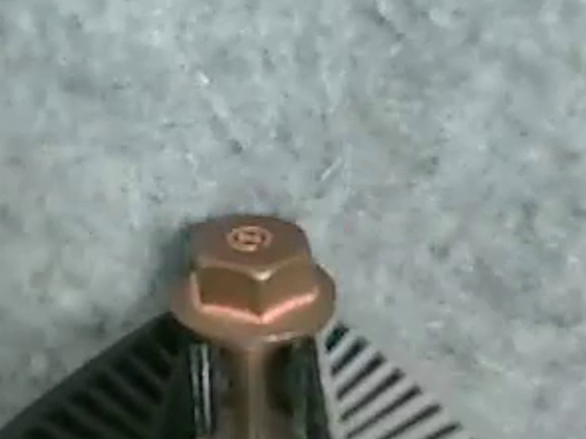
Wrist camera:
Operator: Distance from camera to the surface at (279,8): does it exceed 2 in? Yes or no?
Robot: Yes.
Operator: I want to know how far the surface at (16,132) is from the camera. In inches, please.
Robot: 4.7 in.
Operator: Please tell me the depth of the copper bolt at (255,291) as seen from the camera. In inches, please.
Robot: 4.3 in.
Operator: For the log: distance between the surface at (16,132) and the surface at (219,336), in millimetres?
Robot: 39 mm.
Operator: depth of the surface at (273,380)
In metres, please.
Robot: 0.116 m.
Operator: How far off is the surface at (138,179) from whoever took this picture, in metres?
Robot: 0.118 m.
